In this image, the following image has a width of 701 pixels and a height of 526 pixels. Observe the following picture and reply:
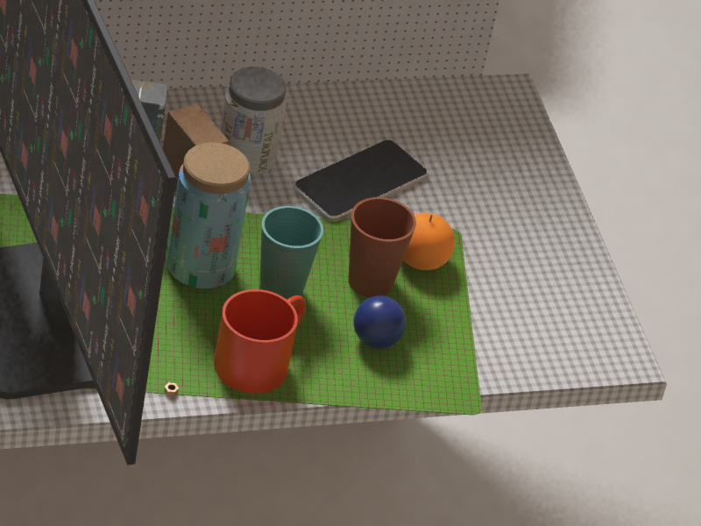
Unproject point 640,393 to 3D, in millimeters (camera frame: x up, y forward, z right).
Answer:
(-142, 3206, 318)

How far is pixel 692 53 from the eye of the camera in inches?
194.33

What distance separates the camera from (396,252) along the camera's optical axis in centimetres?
318.1

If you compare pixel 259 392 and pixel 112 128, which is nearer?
pixel 112 128

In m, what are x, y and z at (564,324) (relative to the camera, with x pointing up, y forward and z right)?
(-0.068, 3.248, 0.237)

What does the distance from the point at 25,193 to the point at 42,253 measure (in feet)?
0.24

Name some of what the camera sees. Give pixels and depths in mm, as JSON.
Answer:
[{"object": "jar", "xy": [255, 116], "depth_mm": 3289}]

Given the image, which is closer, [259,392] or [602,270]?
[259,392]

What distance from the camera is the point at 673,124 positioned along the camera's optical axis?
15.698 ft

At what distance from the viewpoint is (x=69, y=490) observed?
13.111 feet

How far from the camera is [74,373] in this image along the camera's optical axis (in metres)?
3.06

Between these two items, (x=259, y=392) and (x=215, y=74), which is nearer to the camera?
(x=259, y=392)

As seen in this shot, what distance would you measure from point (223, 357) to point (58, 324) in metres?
0.18

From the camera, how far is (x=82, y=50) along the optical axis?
9.260 ft

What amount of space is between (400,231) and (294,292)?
138 millimetres

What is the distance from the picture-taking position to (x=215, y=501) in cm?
402.2

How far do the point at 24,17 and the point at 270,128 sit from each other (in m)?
0.40

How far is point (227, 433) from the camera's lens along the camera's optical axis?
4.12m
